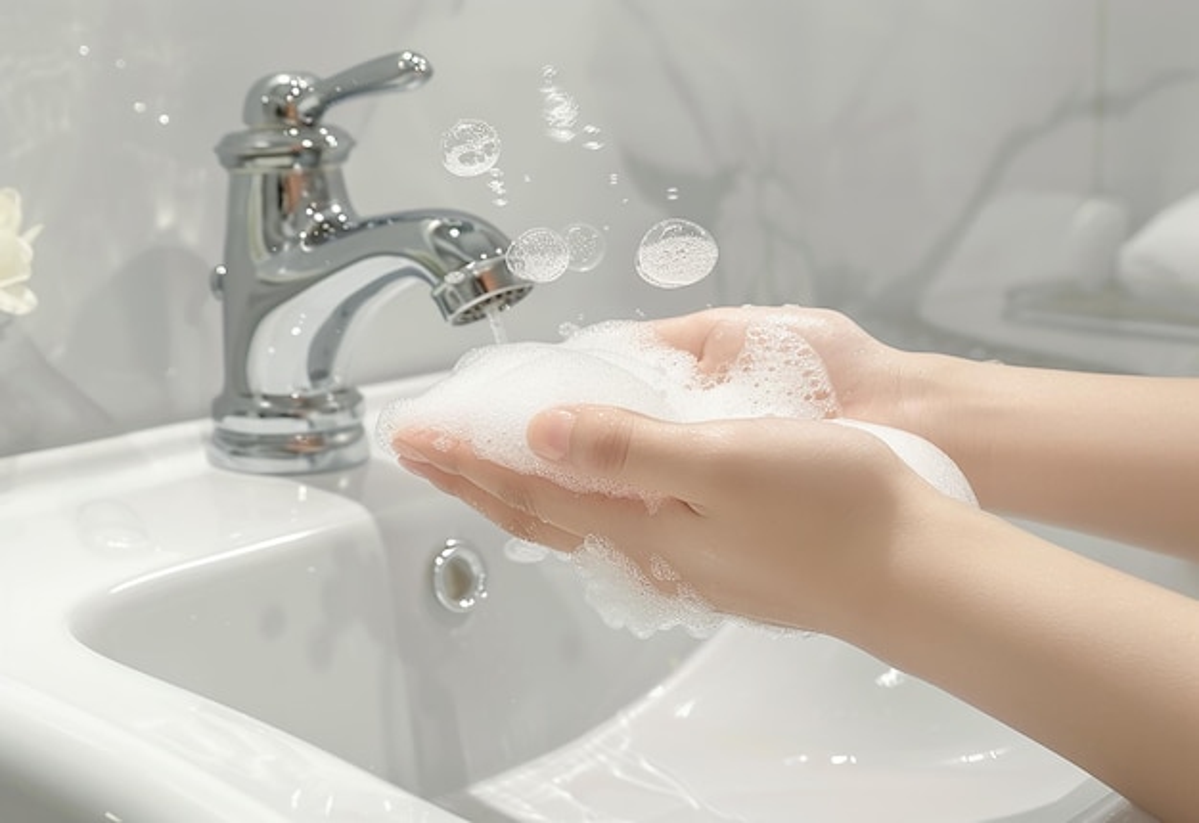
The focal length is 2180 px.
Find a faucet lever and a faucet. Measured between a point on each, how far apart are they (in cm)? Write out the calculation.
Faucet lever: at (330, 90), depth ≈ 78.9 cm
Faucet: at (324, 274), depth ≈ 80.4 cm
Offset in the image plane ≈ 6.6 cm
Depth offset = 80.4 - 78.9 = 1.5 cm
Total distance = √(offset in the image plane² + depth offset²) = √(6.6² + 1.5²) = 6.8 cm
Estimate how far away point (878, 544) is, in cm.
61.4
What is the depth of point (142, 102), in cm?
84.2
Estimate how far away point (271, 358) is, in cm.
82.4
